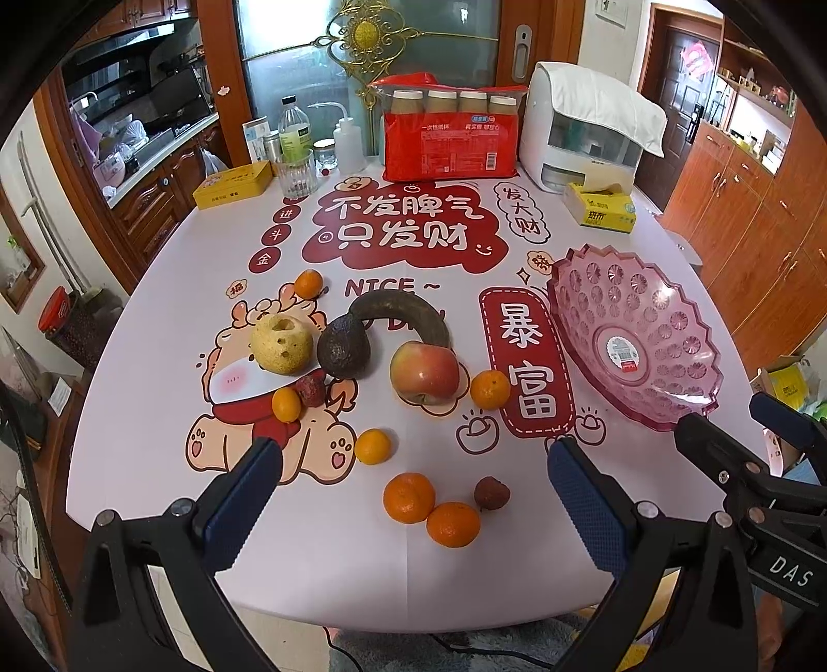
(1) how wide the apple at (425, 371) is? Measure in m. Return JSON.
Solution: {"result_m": 0.070}
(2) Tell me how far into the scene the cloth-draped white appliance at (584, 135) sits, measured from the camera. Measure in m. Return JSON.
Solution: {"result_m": 0.449}
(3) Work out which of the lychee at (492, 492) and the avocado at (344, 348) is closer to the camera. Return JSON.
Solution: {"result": "lychee"}
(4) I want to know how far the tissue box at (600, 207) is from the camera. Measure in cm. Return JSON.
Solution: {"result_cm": 48.1}
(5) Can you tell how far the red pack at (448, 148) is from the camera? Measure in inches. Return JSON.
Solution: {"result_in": 20.8}
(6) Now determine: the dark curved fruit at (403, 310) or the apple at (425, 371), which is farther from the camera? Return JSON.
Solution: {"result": "dark curved fruit"}
